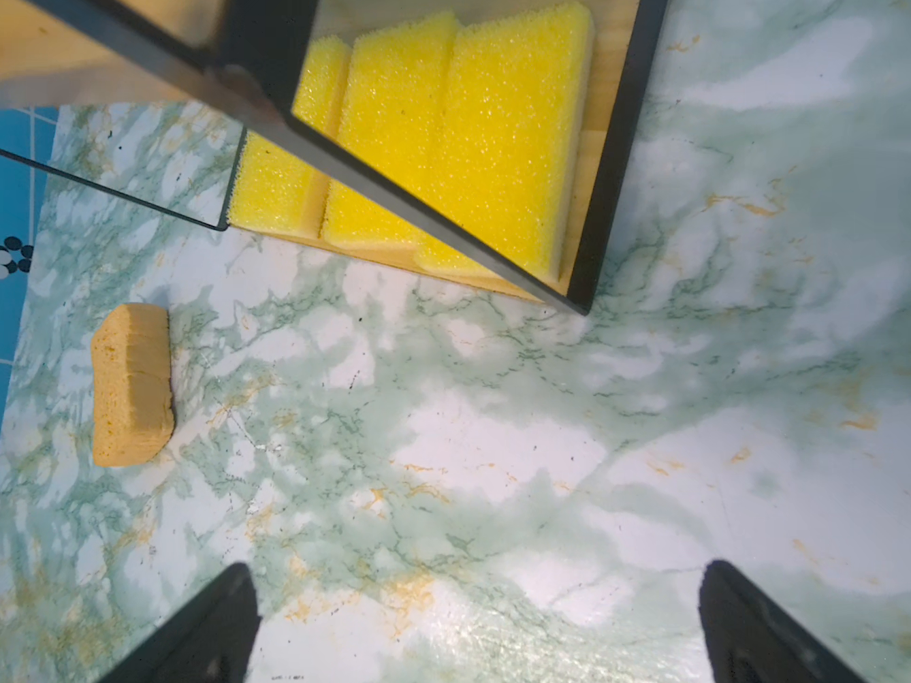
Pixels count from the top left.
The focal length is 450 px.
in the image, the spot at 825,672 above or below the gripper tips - Below
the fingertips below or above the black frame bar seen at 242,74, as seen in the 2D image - Below
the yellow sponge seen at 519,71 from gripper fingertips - 0.197 meters
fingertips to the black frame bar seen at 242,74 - Left: 0.030 meters / up: 0.088 meters / forward: 0.007 meters
